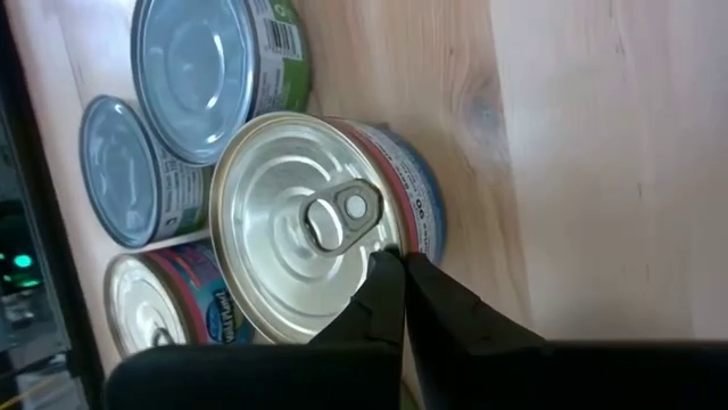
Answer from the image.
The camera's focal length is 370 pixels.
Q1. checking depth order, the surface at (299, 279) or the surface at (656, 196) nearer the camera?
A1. That's the surface at (656, 196).

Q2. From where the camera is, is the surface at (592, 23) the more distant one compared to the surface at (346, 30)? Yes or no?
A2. no

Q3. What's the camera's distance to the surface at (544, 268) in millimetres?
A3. Maybe 112 mm.

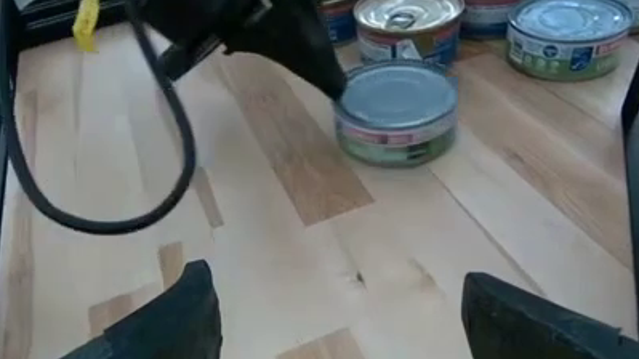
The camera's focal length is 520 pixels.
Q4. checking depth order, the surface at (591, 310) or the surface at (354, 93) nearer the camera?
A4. That's the surface at (591, 310).

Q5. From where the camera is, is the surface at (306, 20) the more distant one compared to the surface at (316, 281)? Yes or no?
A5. yes

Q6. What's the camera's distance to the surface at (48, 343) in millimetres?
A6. Maybe 266 mm.

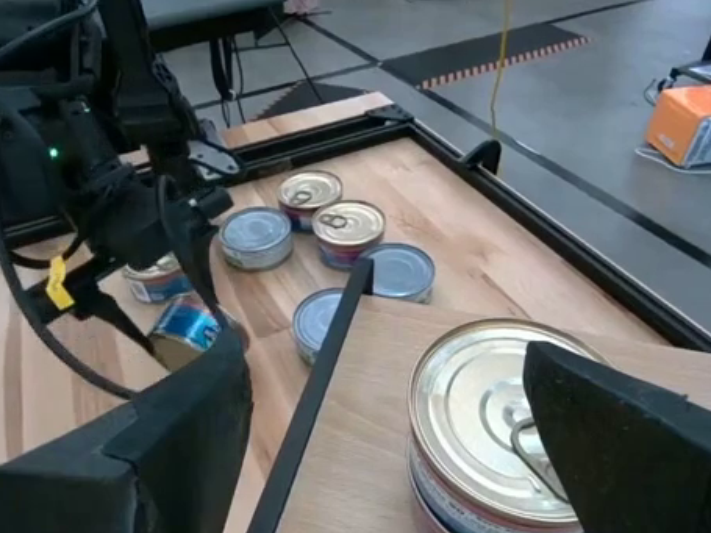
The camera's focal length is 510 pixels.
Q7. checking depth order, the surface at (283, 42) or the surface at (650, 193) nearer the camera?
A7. That's the surface at (650, 193).

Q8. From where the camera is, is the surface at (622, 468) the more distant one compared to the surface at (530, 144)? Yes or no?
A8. no

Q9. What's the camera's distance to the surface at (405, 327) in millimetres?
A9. Maybe 323 mm.

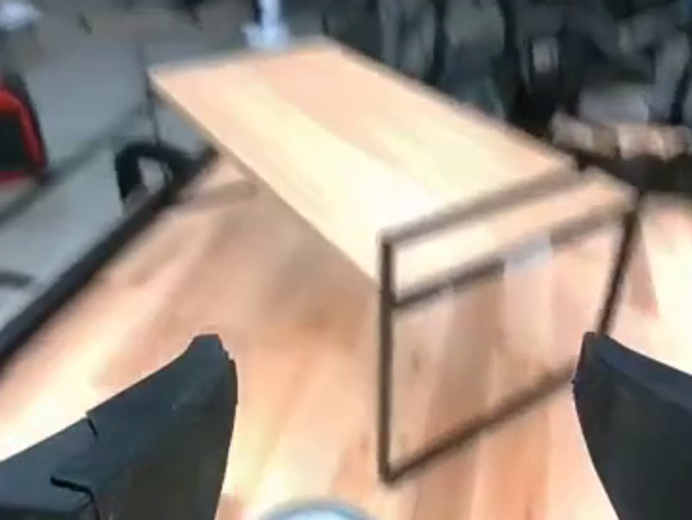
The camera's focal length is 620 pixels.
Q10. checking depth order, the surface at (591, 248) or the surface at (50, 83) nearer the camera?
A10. That's the surface at (591, 248).

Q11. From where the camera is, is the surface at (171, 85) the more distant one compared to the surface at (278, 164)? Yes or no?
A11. yes

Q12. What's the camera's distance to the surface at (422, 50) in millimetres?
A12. Maybe 2576 mm.

